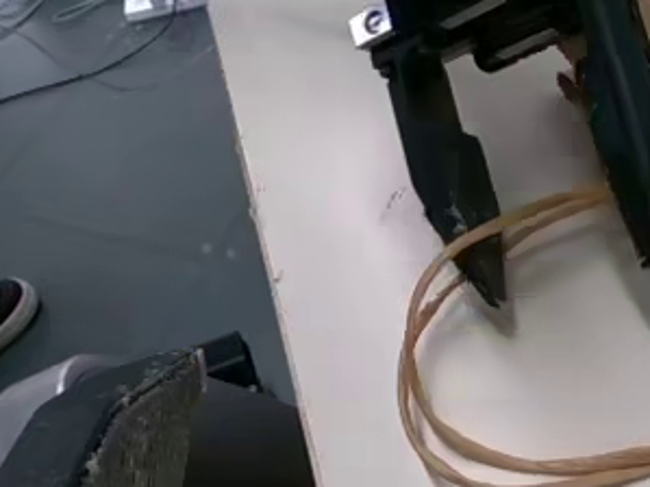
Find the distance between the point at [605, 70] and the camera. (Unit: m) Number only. 0.21
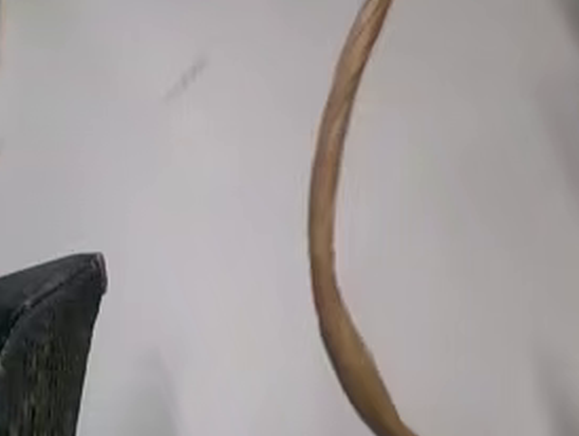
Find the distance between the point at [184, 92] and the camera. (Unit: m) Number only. 0.22
